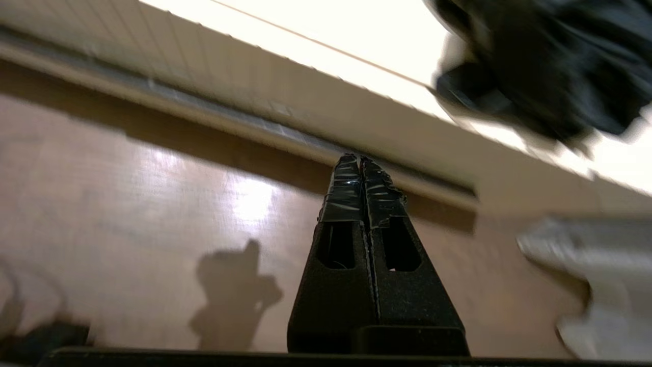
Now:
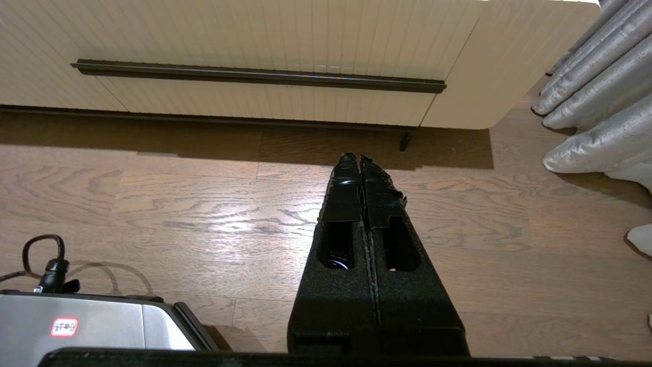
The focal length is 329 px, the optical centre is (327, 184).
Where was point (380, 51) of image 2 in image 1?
[431, 154]
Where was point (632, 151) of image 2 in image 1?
[603, 271]
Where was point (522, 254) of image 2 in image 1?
[470, 327]
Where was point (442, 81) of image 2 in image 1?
[477, 189]
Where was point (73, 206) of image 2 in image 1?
out of view
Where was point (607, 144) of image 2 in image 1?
[586, 259]
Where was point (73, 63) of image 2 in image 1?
out of view
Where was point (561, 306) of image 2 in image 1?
out of view
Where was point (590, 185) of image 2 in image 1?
[547, 270]
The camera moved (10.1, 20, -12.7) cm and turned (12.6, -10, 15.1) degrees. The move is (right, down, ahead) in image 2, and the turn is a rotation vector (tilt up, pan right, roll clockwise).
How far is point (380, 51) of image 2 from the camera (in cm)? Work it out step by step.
In image 1: (431, 154)
Lens distortion: small
With the camera's turn undone = (431, 154) rotated by (-12.6, 10, -15.1) degrees = (495, 191)
Parallax in y = 191 − 51 = 140 px
Pixels from centre = 191 − 184 = 7 px
Depth = (focal length × move down − pixels from centre × move ahead) / parallax = (329 × 20 − 7 × (-12.7)) / 140 = (6580 − (-88.9)) / 140 = 6668.9 / 140 = 47.6 cm
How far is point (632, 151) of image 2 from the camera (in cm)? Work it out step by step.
In image 1: (603, 271)
Lens distortion: small
With the camera's turn undone = (603, 271) rotated by (-12.6, 10, -15.1) degrees = (774, 272)
Parallax in x = 774 − 632 = 142 px
Pixels from centre = 774 − 327 = 447 px
Depth = (focal length × move right − pixels from centre × move ahead) / parallax = (329 × 10.1 − 447 × (-12.7)) / 142 = (3322.9 − (-5676.9)) / 142 = 8999.8 / 142 = 63.4 cm
